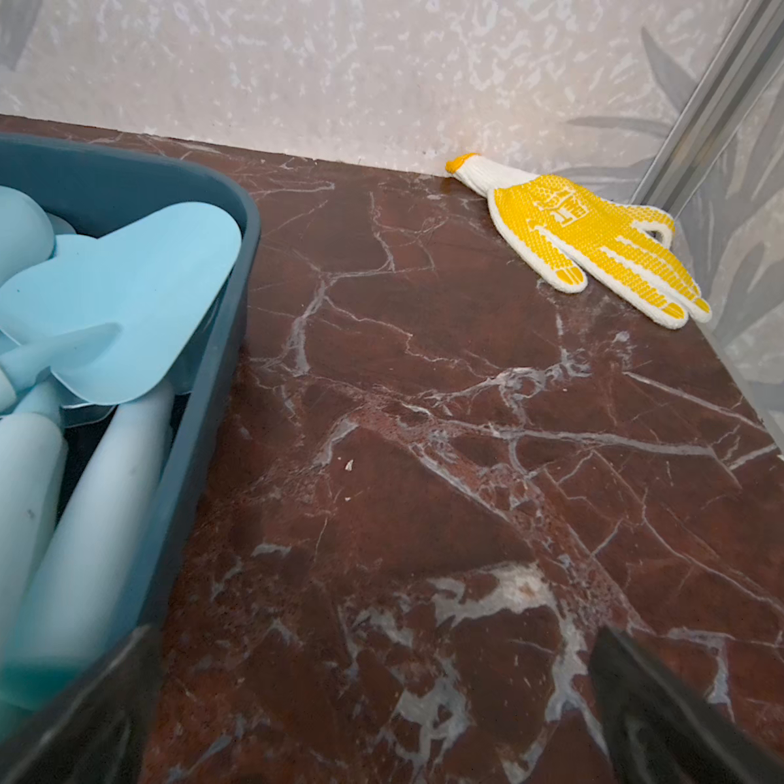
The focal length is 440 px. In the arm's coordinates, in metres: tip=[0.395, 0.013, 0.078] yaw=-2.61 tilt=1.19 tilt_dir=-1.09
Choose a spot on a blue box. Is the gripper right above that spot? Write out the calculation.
Blue box: at (66, 163)
Spot straight below the gripper: (350, 702)
Gap right in the picture ≈ -0.156 m
Gap up in the picture ≈ 0.195 m
Picture right, in the arm's axes = (cos(yaw), sin(yaw)) = (cos(-2.61), sin(-2.61)) = (-0.862, -0.507)
Picture up, in the arm's axes = (-sin(yaw), cos(yaw)) = (0.507, -0.862)
Move = gap right × picture right + gap up × picture up = -0.156 × (-0.862, -0.507) + 0.195 × (0.507, -0.862) = (0.233, -0.089) m
Target = tip + move = (0.395, 0.013) + (0.233, -0.089) = (0.628, -0.076) m
Distance to move = √(0.233² + (-0.089)²) = 0.249 m
Lined up (within 0.02 m)? 0.249 ≥ 0.02, so no
